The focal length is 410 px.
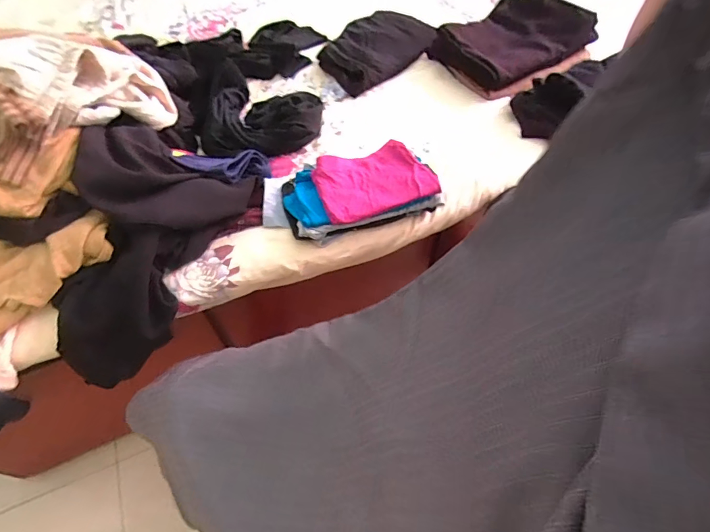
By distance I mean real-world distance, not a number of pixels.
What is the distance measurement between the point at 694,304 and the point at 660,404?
1.47 inches

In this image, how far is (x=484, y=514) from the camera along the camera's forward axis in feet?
0.66

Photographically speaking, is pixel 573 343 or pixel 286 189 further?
pixel 286 189

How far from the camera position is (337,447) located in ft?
1.19

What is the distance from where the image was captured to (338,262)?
66.2cm

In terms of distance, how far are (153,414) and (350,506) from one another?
30.5 centimetres

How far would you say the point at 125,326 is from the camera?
56.4 cm

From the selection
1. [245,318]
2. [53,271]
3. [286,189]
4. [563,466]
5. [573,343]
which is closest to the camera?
[563,466]

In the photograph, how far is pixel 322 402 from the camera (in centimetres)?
40.7

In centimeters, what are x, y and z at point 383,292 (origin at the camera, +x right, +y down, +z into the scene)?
(6.7, 6.3, 95.3)

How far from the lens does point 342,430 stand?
1.211ft

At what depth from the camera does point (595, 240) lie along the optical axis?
234mm

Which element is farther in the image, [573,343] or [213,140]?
[213,140]

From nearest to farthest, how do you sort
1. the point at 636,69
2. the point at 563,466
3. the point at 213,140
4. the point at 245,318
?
1. the point at 563,466
2. the point at 636,69
3. the point at 213,140
4. the point at 245,318

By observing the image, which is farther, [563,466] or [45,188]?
[45,188]

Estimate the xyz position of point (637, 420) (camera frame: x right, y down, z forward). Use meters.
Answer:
(0.100, 0.055, 0.143)

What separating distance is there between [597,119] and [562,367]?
15.6 cm

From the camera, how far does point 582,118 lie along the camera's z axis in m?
0.26

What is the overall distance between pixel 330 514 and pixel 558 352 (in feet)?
0.75

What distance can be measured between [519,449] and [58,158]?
690 millimetres

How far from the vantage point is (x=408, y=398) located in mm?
308

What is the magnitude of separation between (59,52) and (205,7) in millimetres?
930

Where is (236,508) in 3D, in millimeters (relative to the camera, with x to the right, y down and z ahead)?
(-113, 232, 389)
